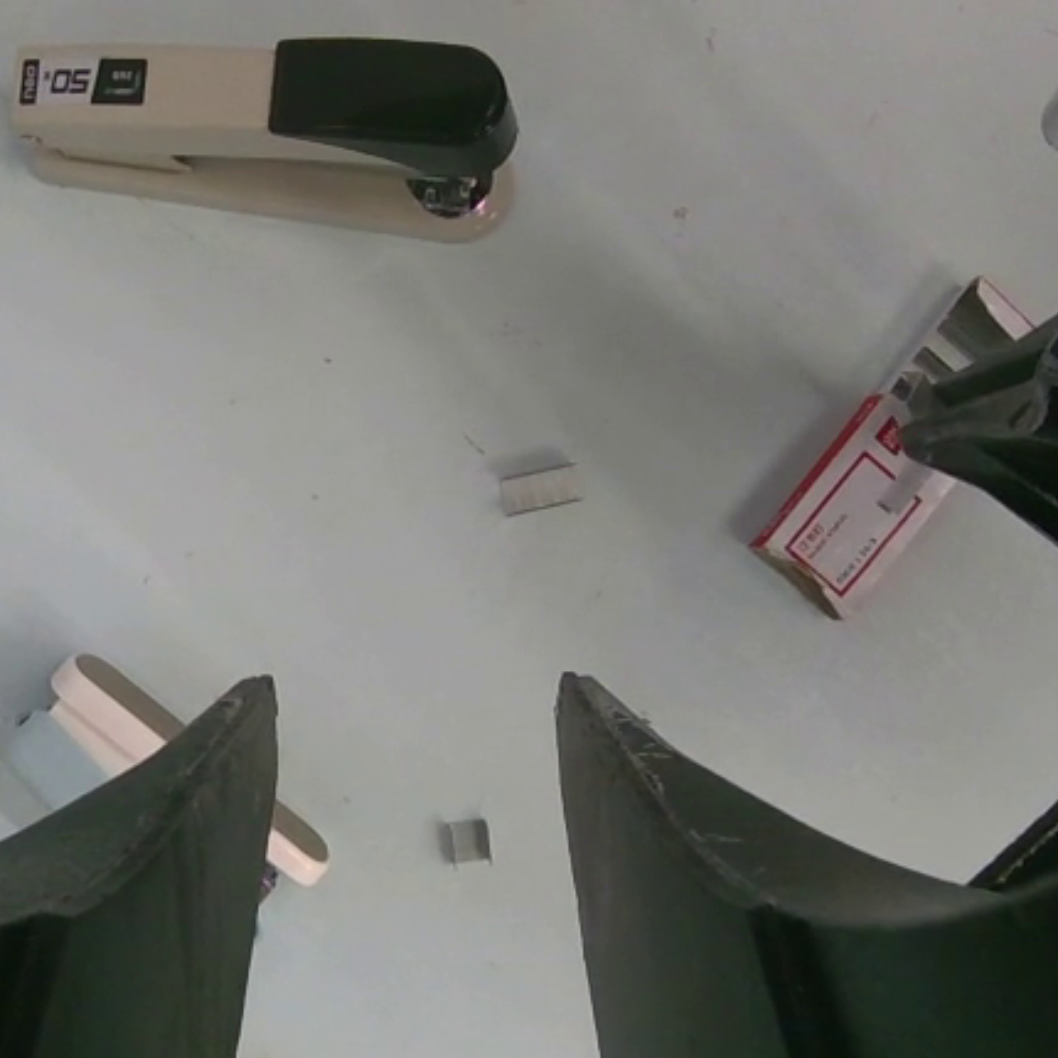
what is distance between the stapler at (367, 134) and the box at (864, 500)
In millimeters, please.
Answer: 196 millimeters
